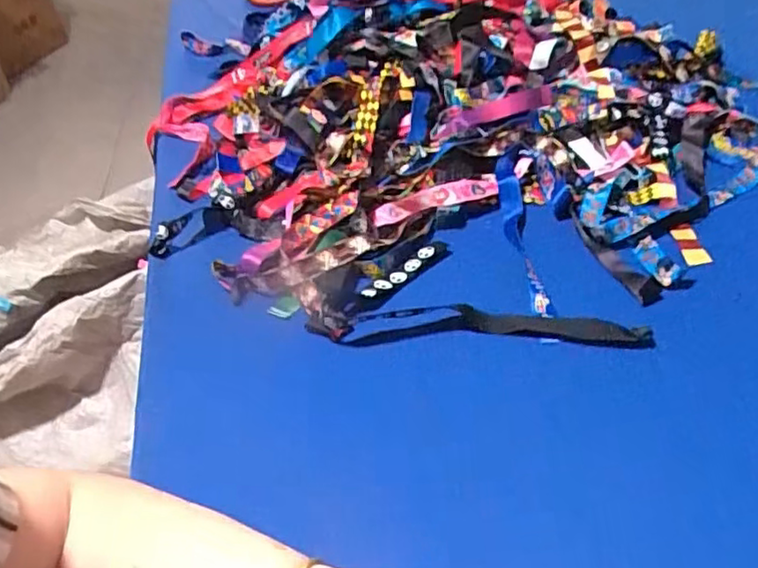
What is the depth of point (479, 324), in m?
0.501
